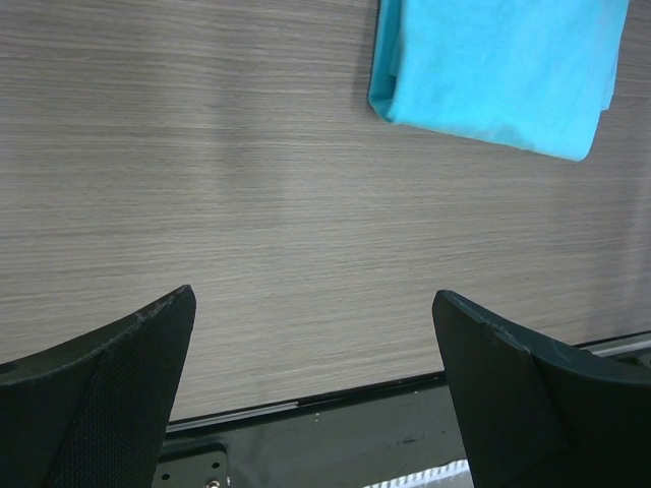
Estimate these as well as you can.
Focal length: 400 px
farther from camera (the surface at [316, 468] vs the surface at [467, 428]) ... The surface at [316, 468]
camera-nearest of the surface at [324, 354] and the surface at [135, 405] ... The surface at [135, 405]
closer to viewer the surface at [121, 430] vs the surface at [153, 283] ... The surface at [121, 430]
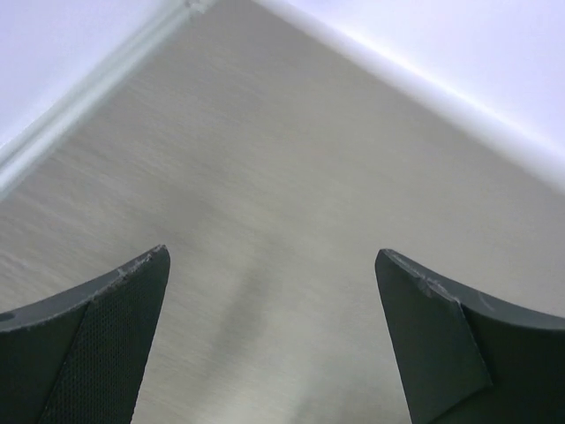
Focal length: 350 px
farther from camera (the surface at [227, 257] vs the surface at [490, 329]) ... The surface at [227, 257]
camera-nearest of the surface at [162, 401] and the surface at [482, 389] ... The surface at [482, 389]
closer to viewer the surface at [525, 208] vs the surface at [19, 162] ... The surface at [19, 162]
